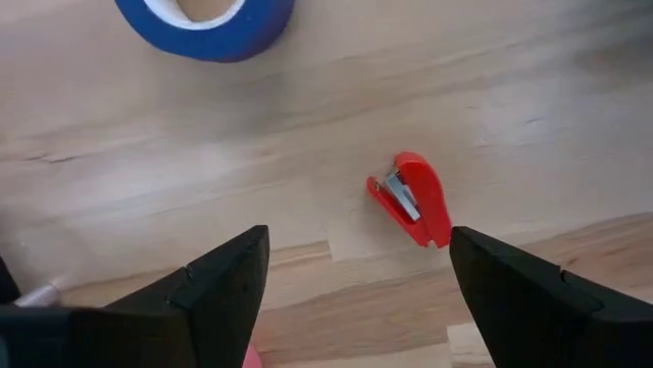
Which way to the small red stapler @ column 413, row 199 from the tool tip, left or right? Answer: Right
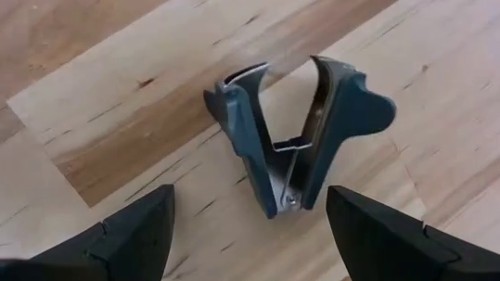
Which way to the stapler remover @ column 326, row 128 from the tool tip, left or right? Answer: Right
